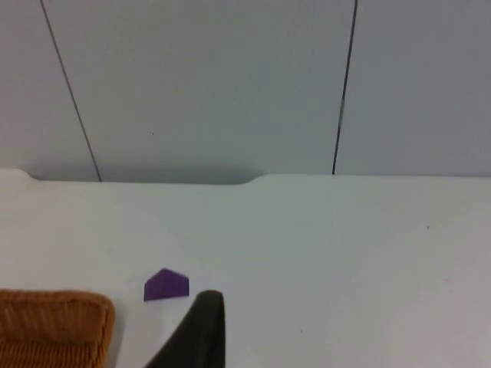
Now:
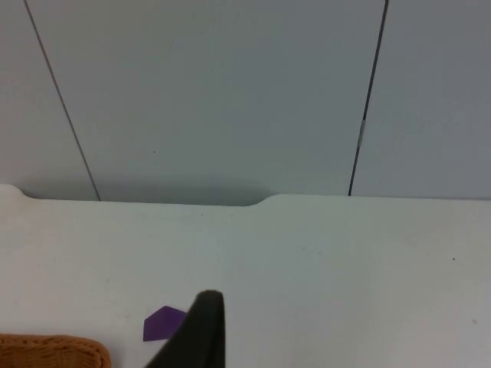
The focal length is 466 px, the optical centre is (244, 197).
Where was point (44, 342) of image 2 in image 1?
[53, 296]
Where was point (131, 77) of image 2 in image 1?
[131, 61]
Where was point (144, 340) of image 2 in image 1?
[145, 300]
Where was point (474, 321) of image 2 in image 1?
[445, 280]
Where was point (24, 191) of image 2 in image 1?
[30, 173]
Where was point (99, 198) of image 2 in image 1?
[100, 178]
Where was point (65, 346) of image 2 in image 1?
[73, 299]
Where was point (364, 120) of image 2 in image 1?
[345, 101]
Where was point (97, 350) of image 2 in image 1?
[102, 302]
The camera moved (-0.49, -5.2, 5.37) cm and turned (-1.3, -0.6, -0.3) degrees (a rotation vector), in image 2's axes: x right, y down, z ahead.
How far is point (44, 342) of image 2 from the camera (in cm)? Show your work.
In image 1: (53, 296)
Lens distortion: small
Corrected for the turn = (53, 296) rotated by (1.3, 0.6, 0.3) degrees = (59, 284)
Shift in y = 284 − 342 = -58 px
Pixels from centre = 284 − 197 = 87 px
Depth = (focal length × move down − pixels from centre × move ahead) / shift = (466 × (-5.2) − 87 × 5.37) / (-58) = (-2423.2 − 467.19) / (-58) = -2890.39 / (-58) = 49.8 cm
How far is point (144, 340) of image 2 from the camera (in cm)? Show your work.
In image 1: (145, 300)
Lens distortion: small
Corrected for the turn = (145, 300) rotated by (1.3, 0.6, 0.3) degrees = (150, 288)
Shift in y = 288 − 340 = -52 px
Pixels from centre = 288 − 197 = 91 px
Depth = (focal length × move down − pixels from centre × move ahead) / shift = (466 × (-5.2) − 91 × 5.37) / (-52) = (-2423.2 − 488.67) / (-52) = -2911.87 / (-52) = 56.0 cm
